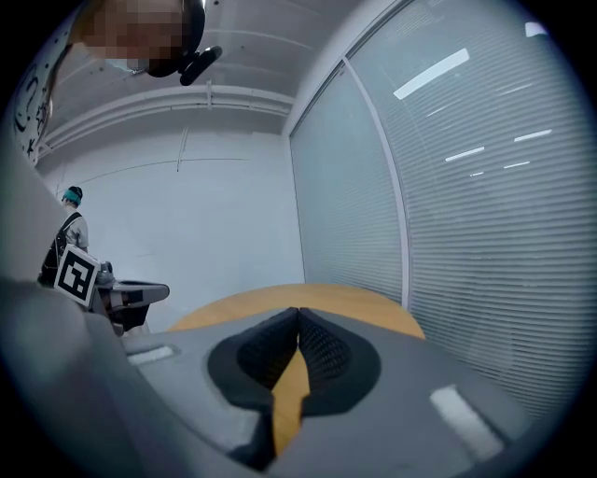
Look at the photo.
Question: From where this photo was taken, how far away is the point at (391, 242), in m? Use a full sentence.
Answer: Looking through the camera, the point at (391, 242) is about 0.644 m away.

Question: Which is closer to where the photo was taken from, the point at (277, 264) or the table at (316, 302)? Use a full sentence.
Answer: Of the two, the point at (277, 264) and the table at (316, 302), the one nearest the camera is the table at (316, 302).

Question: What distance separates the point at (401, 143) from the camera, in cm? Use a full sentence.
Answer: The estimated depth of the point at (401, 143) from the camera is 51.3 cm.

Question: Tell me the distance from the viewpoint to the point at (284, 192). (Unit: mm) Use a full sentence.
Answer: Along the camera's viewing axis, the point at (284, 192) is 1791 mm out.

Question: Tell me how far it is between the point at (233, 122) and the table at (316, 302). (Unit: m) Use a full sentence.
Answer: The actual distance between the point at (233, 122) and the table at (316, 302) is close to 2.472 m.

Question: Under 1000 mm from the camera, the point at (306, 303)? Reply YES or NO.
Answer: YES

